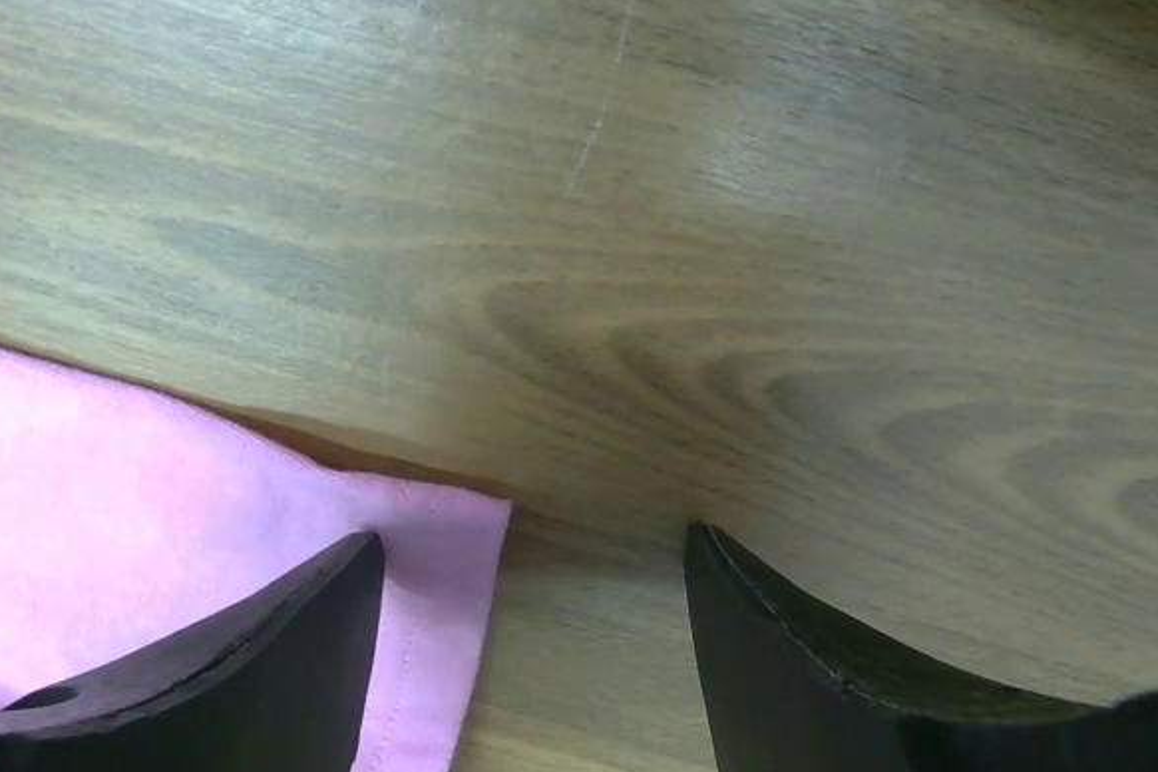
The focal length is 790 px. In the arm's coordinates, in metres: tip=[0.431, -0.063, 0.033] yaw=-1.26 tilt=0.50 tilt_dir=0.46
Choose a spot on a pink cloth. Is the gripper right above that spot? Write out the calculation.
Pink cloth: at (74, 486)
Where the gripper would land: (534, 533)
Offset right in the picture ≈ -0.093 m
Offset up in the picture ≈ 0.009 m
Picture right, in the arm's axes = (cos(yaw), sin(yaw)) = (cos(-1.26), sin(-1.26)) = (0.306, -0.952)
Picture up, in the arm's axes = (-sin(yaw), cos(yaw)) = (0.952, 0.306)
Move = offset right × picture right + offset up × picture up = -0.093 × (0.306, -0.952) + 0.009 × (0.952, 0.306) = (-0.020, 0.091) m
Goal = tip + move = (0.431, -0.063) + (-0.020, 0.091) = (0.411, 0.028) m
Distance to move = √((-0.020)² + 0.091²) = 0.093 m
Lined up (within 0.02 m)? 0.093 ≥ 0.02, so no
